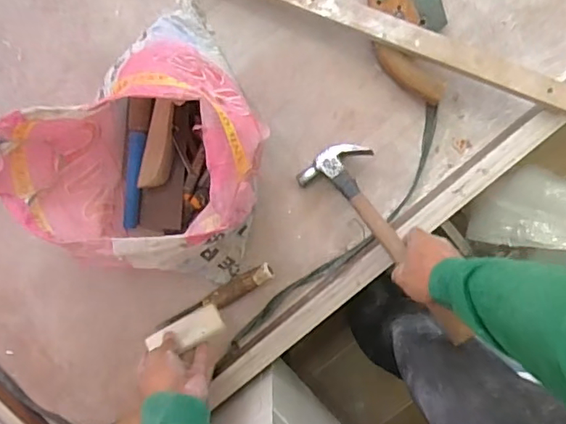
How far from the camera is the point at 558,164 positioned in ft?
3.742

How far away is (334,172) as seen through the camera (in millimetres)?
742

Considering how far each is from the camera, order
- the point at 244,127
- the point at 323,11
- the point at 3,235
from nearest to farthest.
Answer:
1. the point at 244,127
2. the point at 323,11
3. the point at 3,235

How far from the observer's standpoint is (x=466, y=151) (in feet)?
2.526

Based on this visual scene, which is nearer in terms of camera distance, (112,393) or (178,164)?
(178,164)

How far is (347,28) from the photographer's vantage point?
2.418 ft

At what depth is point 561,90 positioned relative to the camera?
27.52 inches

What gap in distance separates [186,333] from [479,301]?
37.5cm

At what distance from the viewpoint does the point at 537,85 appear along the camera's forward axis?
0.696m

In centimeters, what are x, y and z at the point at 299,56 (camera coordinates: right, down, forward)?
(2.3, -22.3, 75.4)

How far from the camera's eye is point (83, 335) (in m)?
0.803

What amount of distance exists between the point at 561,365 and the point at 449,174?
0.455 meters

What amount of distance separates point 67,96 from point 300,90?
34.5 cm

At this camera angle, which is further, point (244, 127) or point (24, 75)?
point (24, 75)

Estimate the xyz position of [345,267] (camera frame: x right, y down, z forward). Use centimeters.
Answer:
(9.3, 8.3, 77.4)

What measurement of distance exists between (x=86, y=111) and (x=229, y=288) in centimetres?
33.6

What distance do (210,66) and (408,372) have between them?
478 millimetres

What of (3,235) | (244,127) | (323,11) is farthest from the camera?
(3,235)

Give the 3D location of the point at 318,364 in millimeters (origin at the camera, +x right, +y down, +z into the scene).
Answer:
(80, 351, 1168)

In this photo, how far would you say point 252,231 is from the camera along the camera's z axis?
78.0 cm

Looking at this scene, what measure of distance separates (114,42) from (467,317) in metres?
0.607

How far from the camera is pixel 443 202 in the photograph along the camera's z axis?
734 mm
